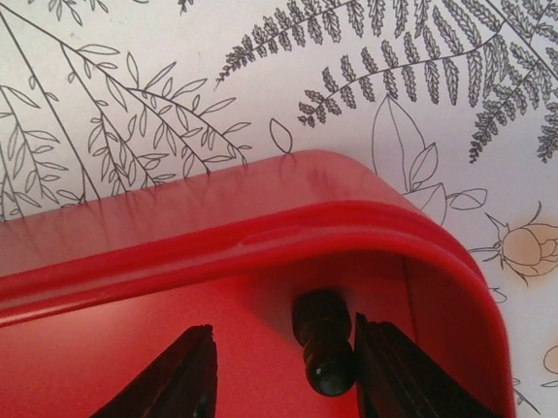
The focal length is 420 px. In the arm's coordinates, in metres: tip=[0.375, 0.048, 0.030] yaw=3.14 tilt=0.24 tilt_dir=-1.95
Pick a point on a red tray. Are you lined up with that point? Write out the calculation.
Red tray: at (30, 307)
Going straight down, the gripper lands at: (290, 328)
Offset right in the picture: about -0.037 m
Offset up in the picture: about 0.028 m
Picture right, in the arm's axes = (cos(yaw), sin(yaw)) = (cos(3.14), sin(3.14)) = (-1.000, 0.002)
Picture up, in the arm's axes = (-sin(yaw), cos(yaw)) = (-0.002, -1.000)
Move = offset right * picture right + offset up * picture up = -0.037 * (-1.000, 0.002) + 0.028 * (-0.002, -1.000) = (0.037, -0.028) m
Target = tip + move = (0.375, 0.048) + (0.037, -0.028) = (0.412, 0.020) m
Distance to move = sqrt(0.037^2 + (-0.028)^2) = 0.046 m
Lined up (within 0.02 m)? 0.046 >= 0.02, so no
